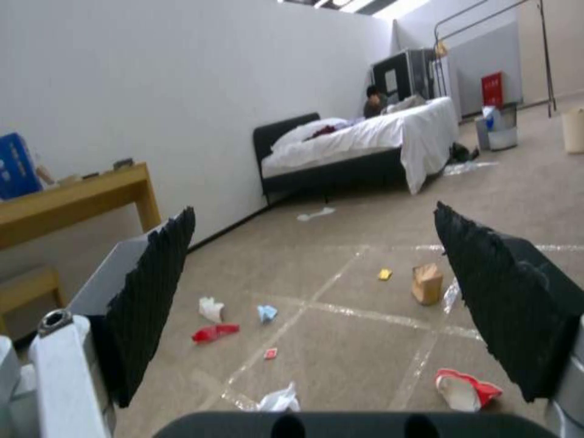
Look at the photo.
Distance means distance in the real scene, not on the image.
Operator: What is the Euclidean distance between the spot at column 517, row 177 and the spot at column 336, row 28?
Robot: 3.98 m
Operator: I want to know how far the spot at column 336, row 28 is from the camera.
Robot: 5.28 m
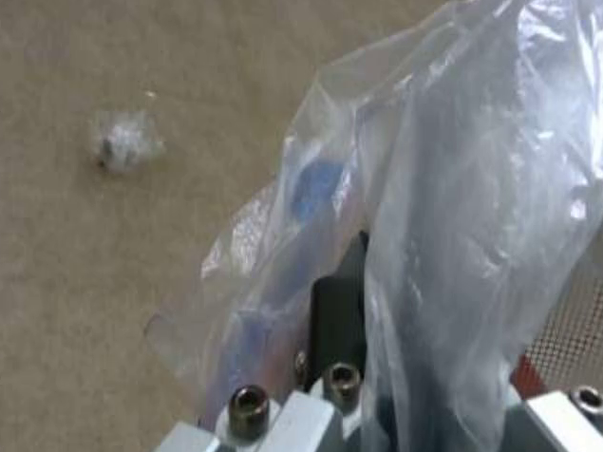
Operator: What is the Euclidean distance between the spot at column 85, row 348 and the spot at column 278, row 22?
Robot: 0.84 m
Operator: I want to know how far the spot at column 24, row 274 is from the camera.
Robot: 0.58 m
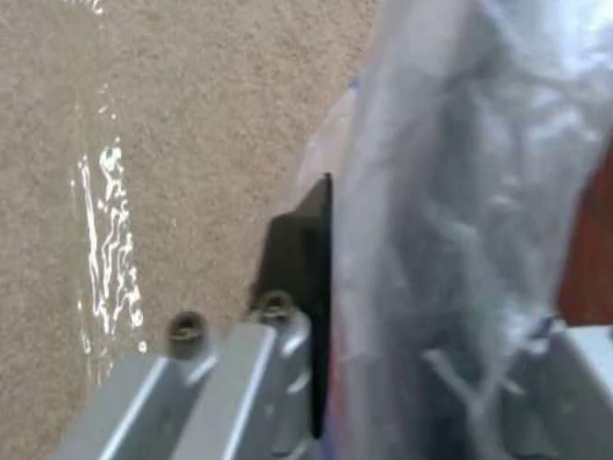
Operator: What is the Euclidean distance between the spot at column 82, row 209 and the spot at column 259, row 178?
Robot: 0.12 m
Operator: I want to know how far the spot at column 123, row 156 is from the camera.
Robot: 0.33 m
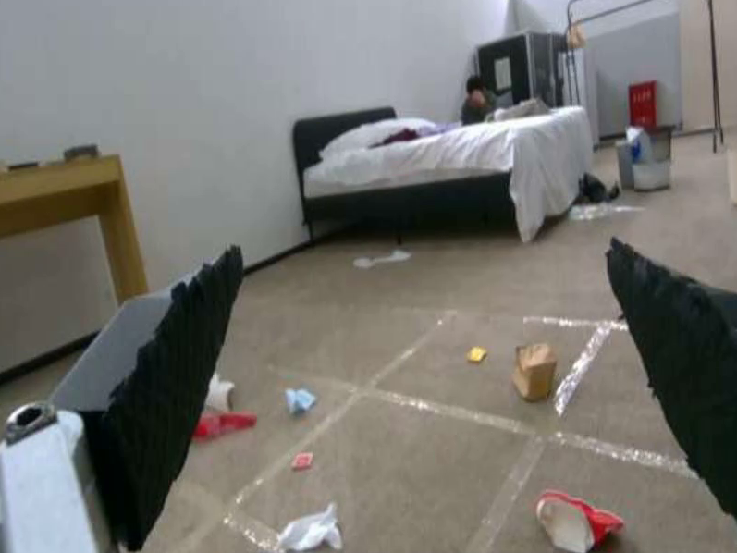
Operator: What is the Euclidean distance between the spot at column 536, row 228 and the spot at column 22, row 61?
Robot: 2.92 m
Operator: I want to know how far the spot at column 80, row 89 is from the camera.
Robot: 2.66 m
